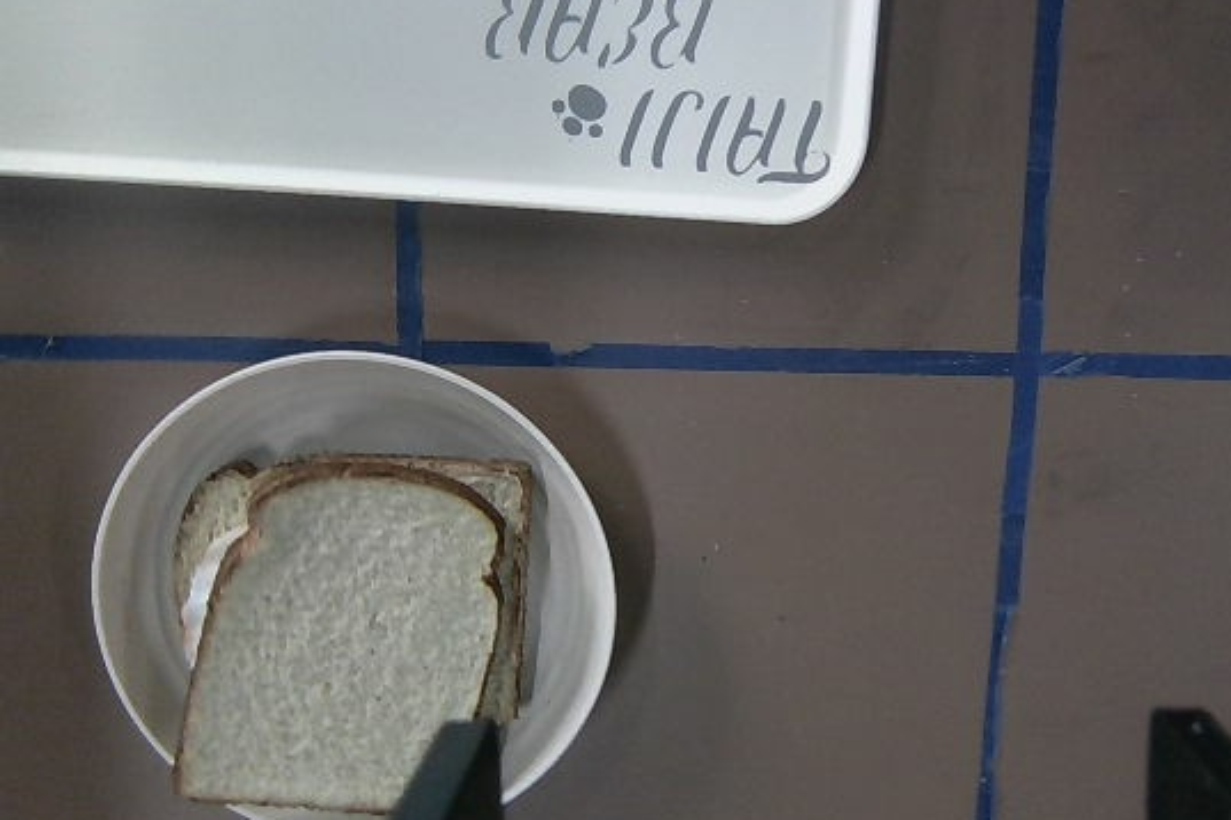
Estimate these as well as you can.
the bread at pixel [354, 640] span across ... 4.0 inches
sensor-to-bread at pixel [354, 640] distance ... 15.7 inches
